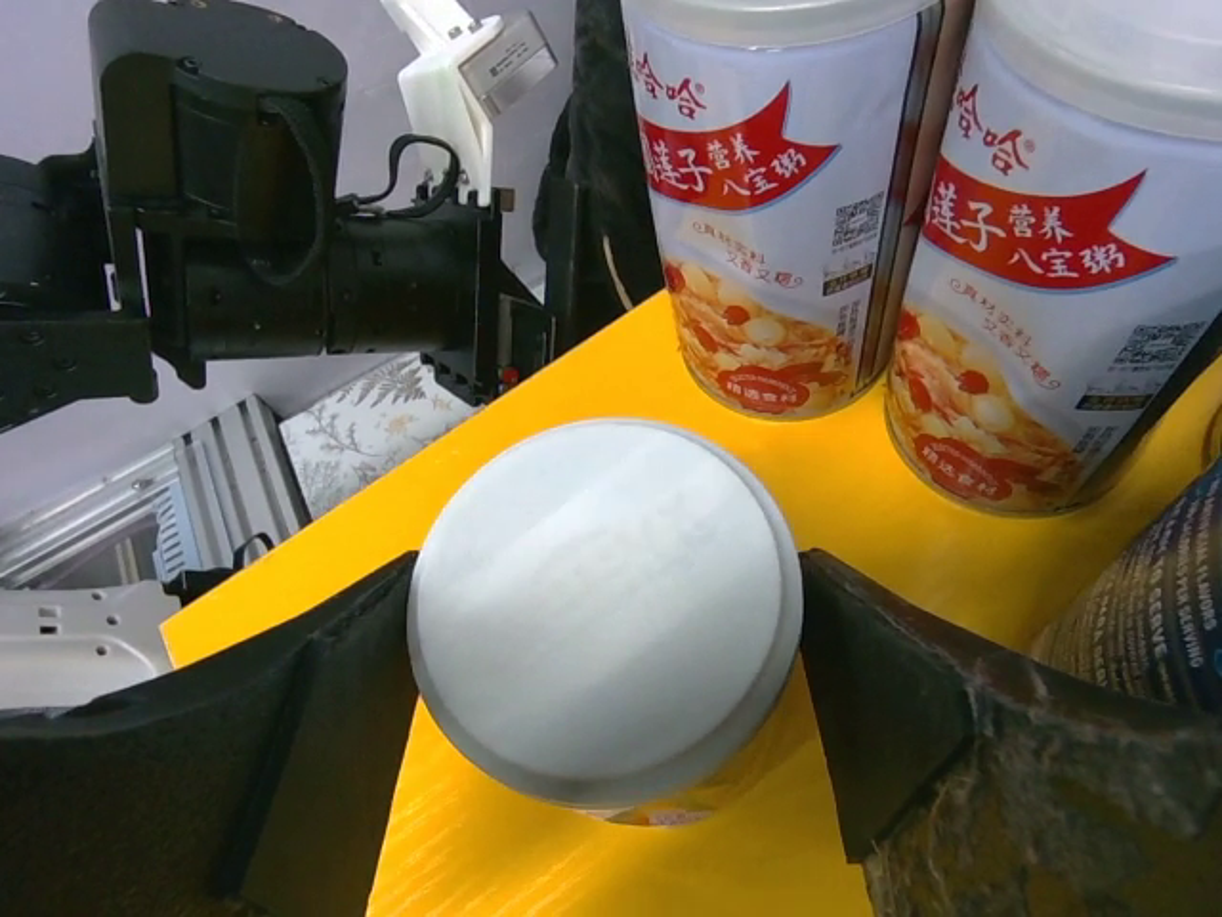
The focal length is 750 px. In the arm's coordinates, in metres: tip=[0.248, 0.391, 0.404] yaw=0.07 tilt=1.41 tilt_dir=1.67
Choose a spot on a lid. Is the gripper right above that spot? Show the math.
Lid: pixel (604, 606)
Where the gripper would land: (614, 560)
Offset right in the image ≈ 0.003 m
Offset up in the image ≈ -0.018 m
Image right, in the arm's axes = (cos(yaw), sin(yaw)) = (cos(0.07), sin(0.07)) = (0.998, 0.070)
Image up, in the arm's axes = (-sin(yaw), cos(yaw)) = (-0.070, 0.998)
Move = offset right × image right + offset up × image up = 0.003 × (0.998, 0.070) + (-0.018) × (-0.070, 0.998) = (0.004, -0.018) m
Goal = tip + move = (0.248, 0.391) + (0.004, -0.018) = (0.252, 0.373) m
Distance to move = √(0.004² + (-0.018)²) = 0.018 m
Lined up (within 0.02 m)? 0.018 < 0.02, so yes
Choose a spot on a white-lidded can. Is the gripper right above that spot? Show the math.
White-lidded can: pixel (1062, 300)
Where the gripper would land: (614, 560)
Offset right in the image ≈ 0.083 m
Offset up in the image ≈ 0.029 m
Image right, in the arm's axes = (cos(yaw), sin(yaw)) = (cos(0.07), sin(0.07)) = (0.998, 0.070)
Image up, in the arm's axes = (-sin(yaw), cos(yaw)) = (-0.070, 0.998)
Move = offset right × image right + offset up × image up = 0.083 × (0.998, 0.070) + 0.029 × (-0.070, 0.998) = (0.081, 0.035) m
Goal = tip + move = (0.248, 0.391) + (0.081, 0.035) = (0.329, 0.426) m
Distance to move = √(0.081² + 0.035²) = 0.088 m
Lined up (within 0.02 m)? 0.088 ≥ 0.02, so no
